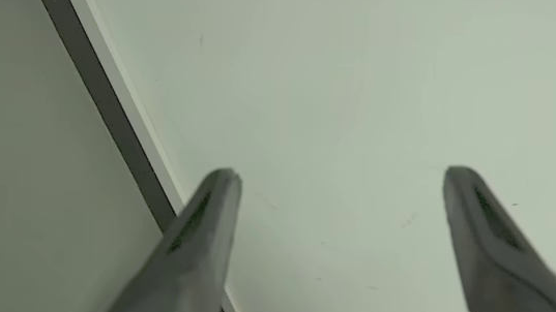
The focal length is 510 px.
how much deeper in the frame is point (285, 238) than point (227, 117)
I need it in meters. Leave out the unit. 0.126
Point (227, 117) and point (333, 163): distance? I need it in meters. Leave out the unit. 0.175
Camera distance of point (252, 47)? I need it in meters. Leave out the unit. 0.681
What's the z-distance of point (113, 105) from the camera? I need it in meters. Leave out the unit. 0.781
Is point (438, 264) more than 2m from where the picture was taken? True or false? False.
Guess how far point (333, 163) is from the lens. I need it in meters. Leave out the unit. 0.770
